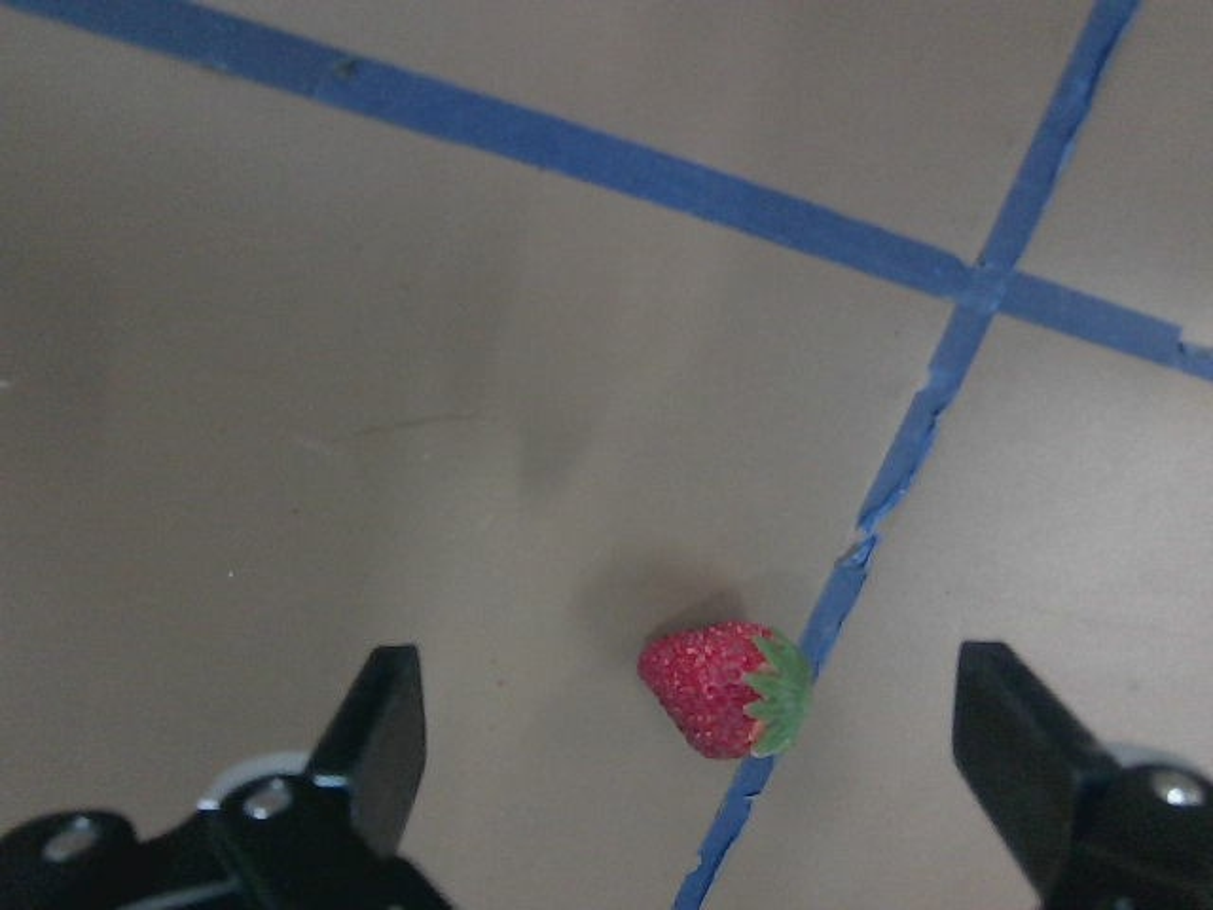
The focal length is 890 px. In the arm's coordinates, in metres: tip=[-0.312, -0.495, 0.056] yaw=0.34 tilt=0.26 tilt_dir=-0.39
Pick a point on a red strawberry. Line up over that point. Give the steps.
Red strawberry: pixel (730, 681)
Spot straight below the gripper: (632, 540)
Error right in the picture ≈ 0.017 m
Error up in the picture ≈ -0.024 m
Picture right, in the arm's axes = (cos(yaw), sin(yaw)) = (cos(0.34), sin(0.34)) = (0.943, 0.333)
Picture up, in the arm's axes = (-sin(yaw), cos(yaw)) = (-0.333, 0.943)
Move = error right · picture right + error up · picture up = 0.017 · (0.943, 0.333) + (-0.024) · (-0.333, 0.943) = (0.024, -0.017) m
Goal = tip + move = (-0.312, -0.495) + (0.024, -0.017) = (-0.288, -0.512) m
Length of the move = √(0.024² + (-0.017)²) = 0.029 m
Lined up before the move (within 0.02 m)? 0.029 ≥ 0.02, so no
